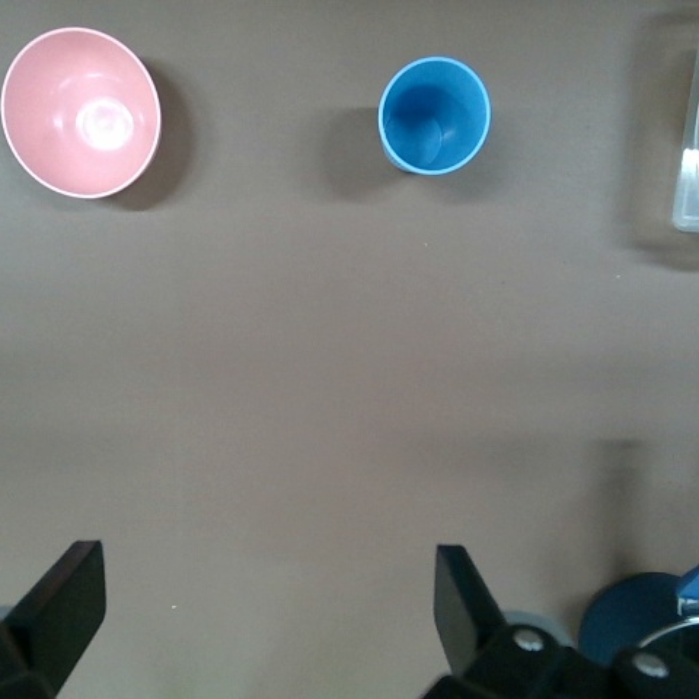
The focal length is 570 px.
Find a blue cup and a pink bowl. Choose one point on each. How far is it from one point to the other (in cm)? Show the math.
Blue cup: pixel (436, 101), depth: about 47.9 cm
Pink bowl: pixel (80, 102), depth: about 50.7 cm
Offset across the image: about 31.6 cm
Depth offset = 50.7 - 47.9 = 2.8 cm
Straight-line distance = sqrt(offset across the image^2 + depth offset^2) = sqrt(31.6^2 + 2.8^2) = 31.7 cm
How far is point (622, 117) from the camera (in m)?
0.51
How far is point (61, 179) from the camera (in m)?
0.49
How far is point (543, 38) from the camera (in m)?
0.50
